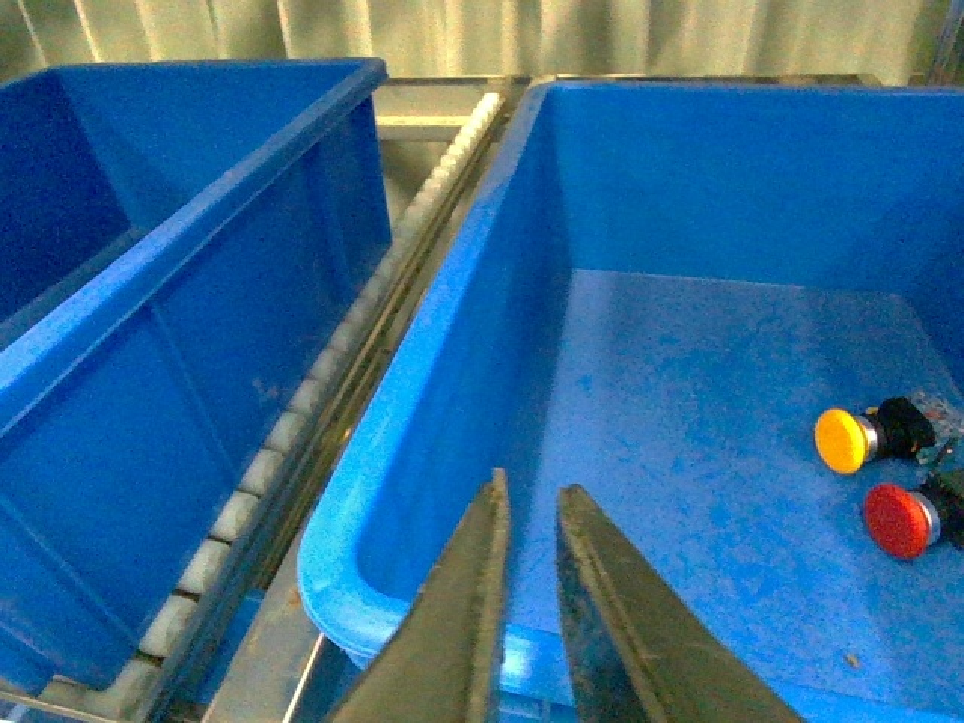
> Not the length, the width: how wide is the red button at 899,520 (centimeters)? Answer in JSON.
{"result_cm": 3}
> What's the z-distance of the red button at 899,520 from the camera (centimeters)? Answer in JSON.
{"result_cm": 31}
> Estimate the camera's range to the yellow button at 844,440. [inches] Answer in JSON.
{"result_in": 14}
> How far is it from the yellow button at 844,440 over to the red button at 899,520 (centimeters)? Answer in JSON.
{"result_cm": 6}
